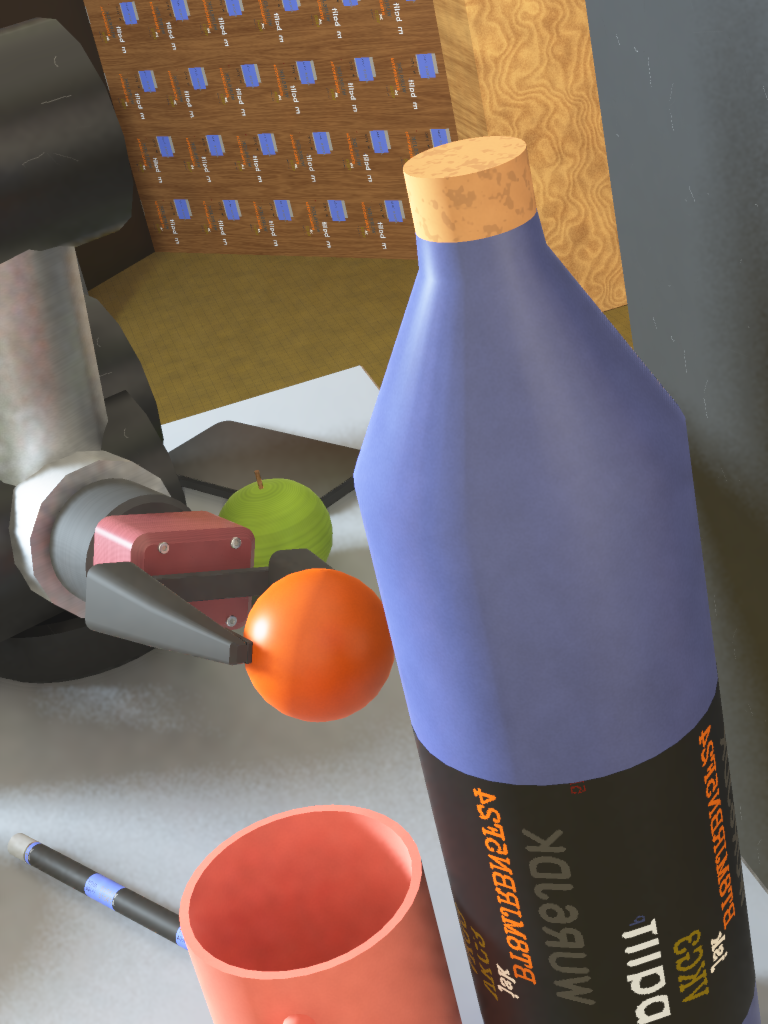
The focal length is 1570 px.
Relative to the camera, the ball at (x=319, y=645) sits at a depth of 55.5 centimetres.
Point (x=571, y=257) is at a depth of 335.1 centimetres.
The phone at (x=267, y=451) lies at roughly 98.0 centimetres from the camera.
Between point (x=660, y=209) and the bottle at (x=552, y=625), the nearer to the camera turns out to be the bottle at (x=552, y=625).
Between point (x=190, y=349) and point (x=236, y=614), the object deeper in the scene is point (x=190, y=349).
